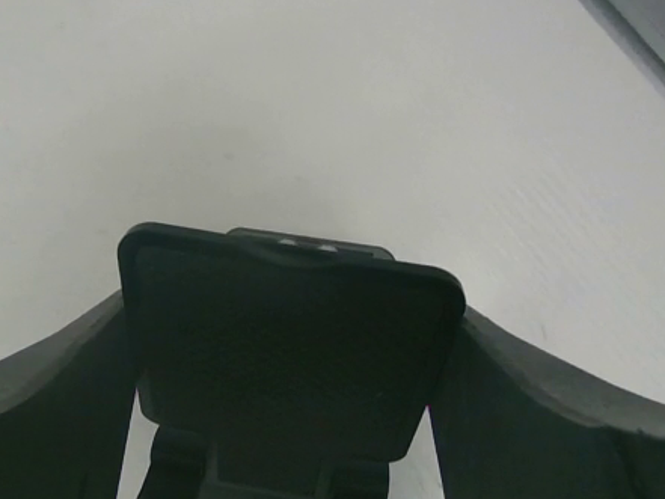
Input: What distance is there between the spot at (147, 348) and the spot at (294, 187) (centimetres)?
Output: 15.8 cm
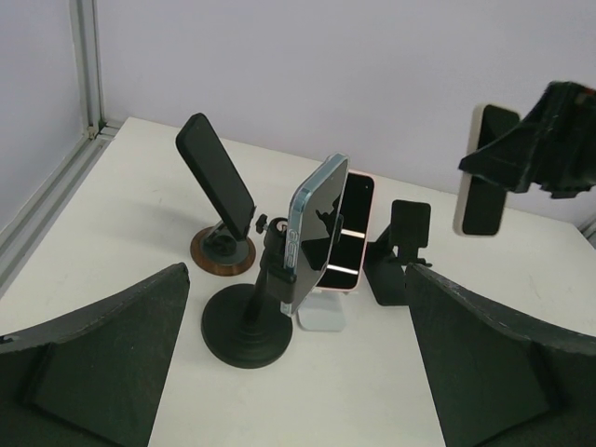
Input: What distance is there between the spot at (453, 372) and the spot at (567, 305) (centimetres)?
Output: 73.5 cm
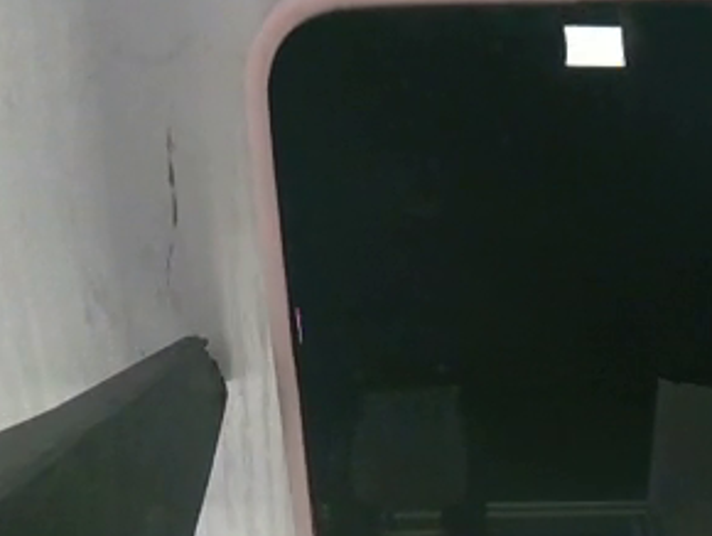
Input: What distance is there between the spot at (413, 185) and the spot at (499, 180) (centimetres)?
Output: 1.2 cm
